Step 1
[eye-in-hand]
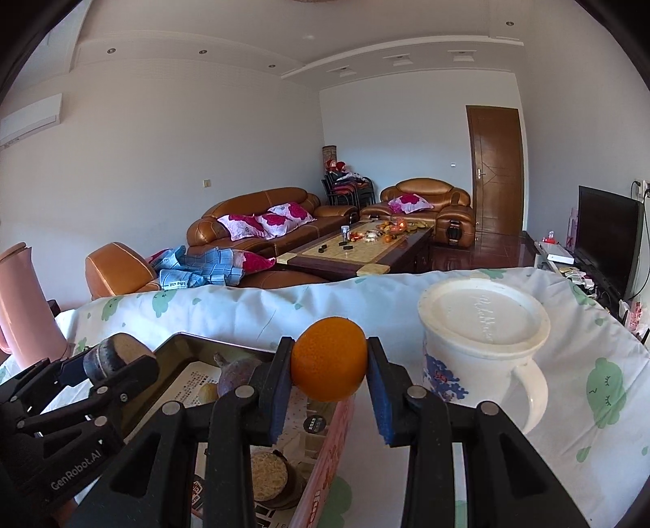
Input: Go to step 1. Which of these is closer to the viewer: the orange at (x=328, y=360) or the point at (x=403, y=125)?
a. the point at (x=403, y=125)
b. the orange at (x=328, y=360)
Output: b
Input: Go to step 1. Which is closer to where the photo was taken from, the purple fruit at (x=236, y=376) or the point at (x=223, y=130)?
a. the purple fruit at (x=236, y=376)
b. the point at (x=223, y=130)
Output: a
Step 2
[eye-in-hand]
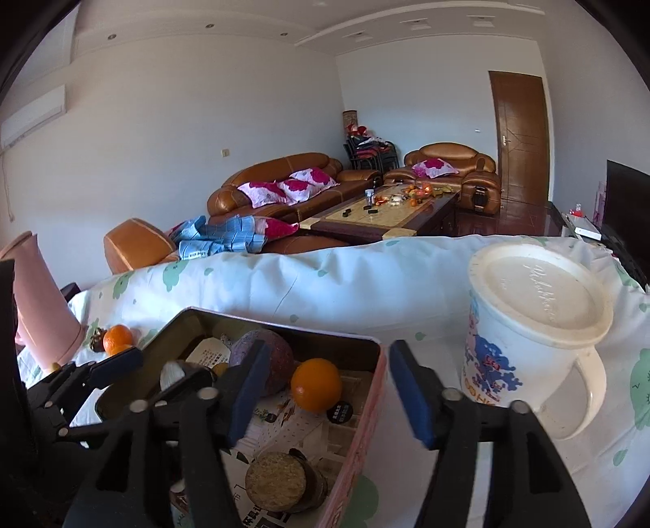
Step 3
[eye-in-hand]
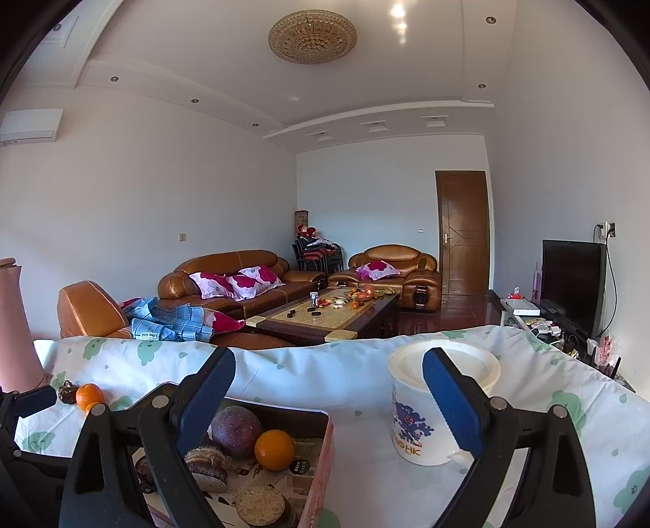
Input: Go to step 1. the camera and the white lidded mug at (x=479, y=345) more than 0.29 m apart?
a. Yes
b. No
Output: b
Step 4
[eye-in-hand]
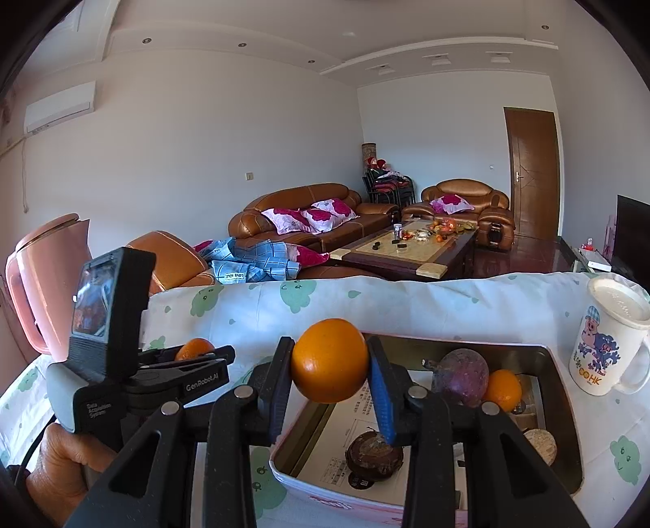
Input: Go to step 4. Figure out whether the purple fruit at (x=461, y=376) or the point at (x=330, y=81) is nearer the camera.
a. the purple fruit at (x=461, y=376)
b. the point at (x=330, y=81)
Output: a
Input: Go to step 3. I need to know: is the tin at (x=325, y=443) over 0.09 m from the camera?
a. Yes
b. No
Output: a
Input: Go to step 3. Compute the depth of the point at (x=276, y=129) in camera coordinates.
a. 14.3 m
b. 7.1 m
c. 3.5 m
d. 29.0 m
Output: c
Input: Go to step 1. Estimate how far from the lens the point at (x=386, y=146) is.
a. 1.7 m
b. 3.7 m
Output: b
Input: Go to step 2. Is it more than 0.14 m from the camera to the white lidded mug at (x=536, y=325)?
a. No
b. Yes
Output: a
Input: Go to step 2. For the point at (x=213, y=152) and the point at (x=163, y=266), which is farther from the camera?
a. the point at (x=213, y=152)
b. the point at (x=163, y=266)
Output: a
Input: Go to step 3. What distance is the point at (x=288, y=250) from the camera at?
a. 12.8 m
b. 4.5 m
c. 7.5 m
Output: b
